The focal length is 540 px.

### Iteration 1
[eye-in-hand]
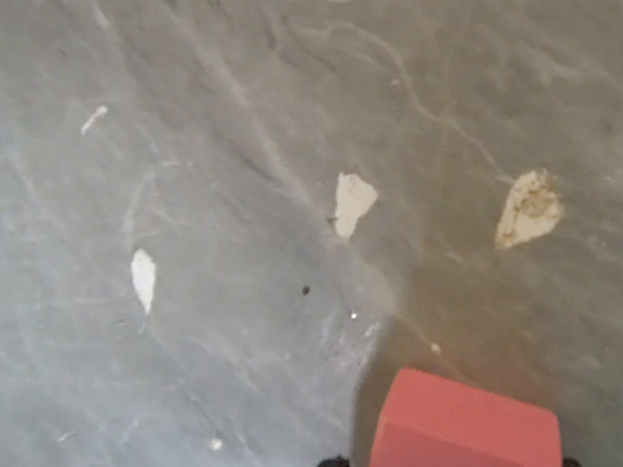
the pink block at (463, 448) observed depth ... 81 mm
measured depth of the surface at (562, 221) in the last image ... 81 mm

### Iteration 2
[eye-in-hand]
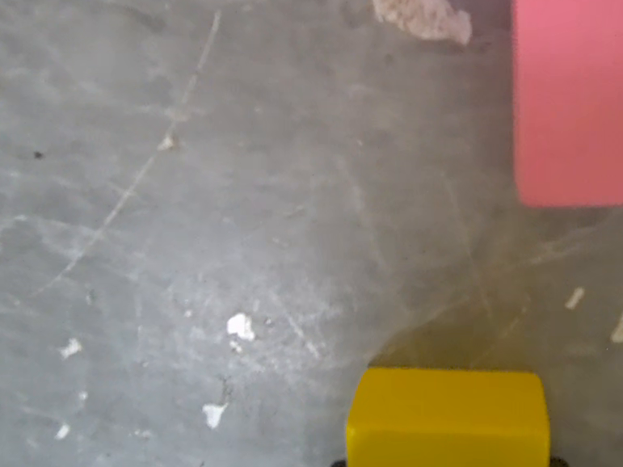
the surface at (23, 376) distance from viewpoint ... 116 mm
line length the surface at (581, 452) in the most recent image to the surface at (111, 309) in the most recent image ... 85 mm
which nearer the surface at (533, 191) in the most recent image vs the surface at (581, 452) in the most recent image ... the surface at (533, 191) in the most recent image
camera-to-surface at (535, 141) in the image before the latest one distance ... 79 mm
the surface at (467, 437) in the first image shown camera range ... 83 mm
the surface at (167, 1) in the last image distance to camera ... 87 mm
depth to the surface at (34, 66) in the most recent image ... 96 mm
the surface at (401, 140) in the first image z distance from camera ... 87 mm
